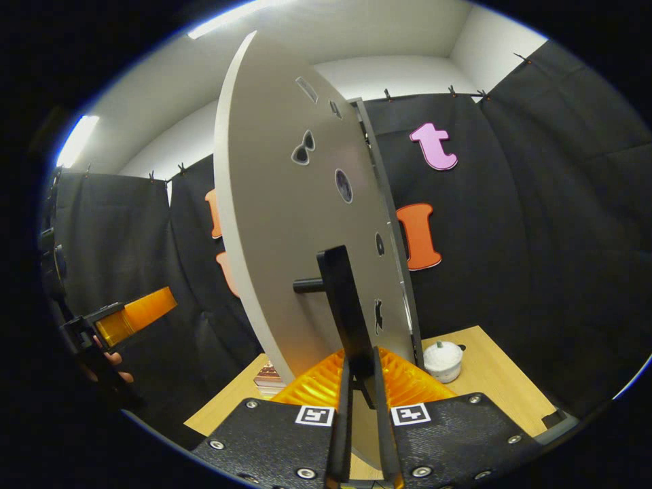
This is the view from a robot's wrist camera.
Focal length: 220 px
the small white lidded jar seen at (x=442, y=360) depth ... 18.7 inches
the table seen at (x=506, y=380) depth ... 13.6 inches
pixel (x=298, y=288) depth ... 4.8 inches
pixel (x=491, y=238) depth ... 28.8 inches
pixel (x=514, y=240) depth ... 27.4 inches
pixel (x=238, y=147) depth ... 4.0 inches
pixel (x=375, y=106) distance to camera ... 32.3 inches
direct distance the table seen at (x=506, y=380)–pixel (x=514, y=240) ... 26.6 inches
